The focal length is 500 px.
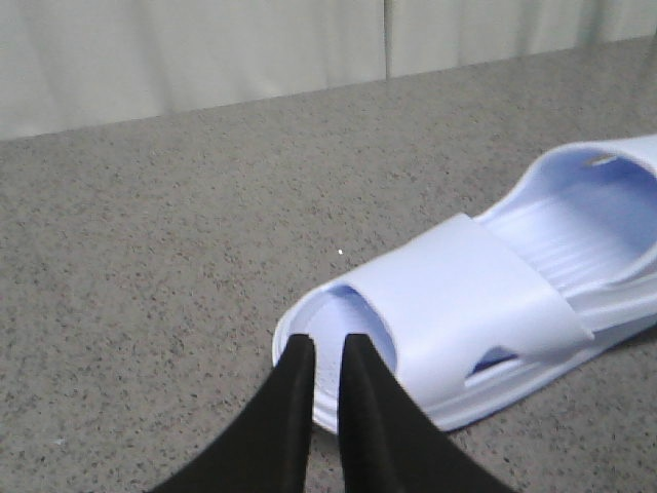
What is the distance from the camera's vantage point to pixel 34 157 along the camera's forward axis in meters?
0.481

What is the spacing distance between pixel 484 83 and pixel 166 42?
0.345 m

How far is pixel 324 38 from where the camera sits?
556mm

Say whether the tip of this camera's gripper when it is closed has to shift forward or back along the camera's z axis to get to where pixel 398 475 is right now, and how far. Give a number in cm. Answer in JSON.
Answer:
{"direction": "back", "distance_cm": 5.1}

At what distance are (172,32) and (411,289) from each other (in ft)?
1.316

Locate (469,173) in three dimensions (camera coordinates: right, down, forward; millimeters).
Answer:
(117, -44, 423)

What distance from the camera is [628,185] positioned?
0.288 metres

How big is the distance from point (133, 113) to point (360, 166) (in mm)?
264

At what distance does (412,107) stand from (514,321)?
1.140 ft

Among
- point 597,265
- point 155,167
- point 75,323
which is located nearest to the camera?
point 597,265

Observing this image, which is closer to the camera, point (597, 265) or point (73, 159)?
point (597, 265)

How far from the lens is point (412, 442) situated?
2.89 inches

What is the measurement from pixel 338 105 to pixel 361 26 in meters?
0.094

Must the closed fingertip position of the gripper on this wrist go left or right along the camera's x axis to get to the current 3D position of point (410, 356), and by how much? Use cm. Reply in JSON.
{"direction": "right", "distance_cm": 3.6}

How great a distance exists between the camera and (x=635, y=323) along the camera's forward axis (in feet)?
0.861

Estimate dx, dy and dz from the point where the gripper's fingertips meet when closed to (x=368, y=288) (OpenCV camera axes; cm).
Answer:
(2.0, -0.2, 13.4)

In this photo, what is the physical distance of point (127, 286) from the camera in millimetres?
330

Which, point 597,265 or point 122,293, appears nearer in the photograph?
point 597,265

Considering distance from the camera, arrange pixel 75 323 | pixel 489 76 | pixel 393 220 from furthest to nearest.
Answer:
pixel 489 76
pixel 393 220
pixel 75 323

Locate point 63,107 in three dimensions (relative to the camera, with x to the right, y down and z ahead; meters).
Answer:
(-0.268, -0.119, 0.514)

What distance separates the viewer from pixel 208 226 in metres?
0.379

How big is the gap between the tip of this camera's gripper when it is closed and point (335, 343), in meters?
0.136

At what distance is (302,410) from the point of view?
8.1 cm

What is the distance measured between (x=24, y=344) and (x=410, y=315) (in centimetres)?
22.3

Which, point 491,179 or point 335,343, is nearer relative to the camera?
point 335,343

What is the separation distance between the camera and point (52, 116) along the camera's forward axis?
20.30 inches

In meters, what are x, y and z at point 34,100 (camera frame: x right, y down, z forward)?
(-0.290, -0.124, 0.502)
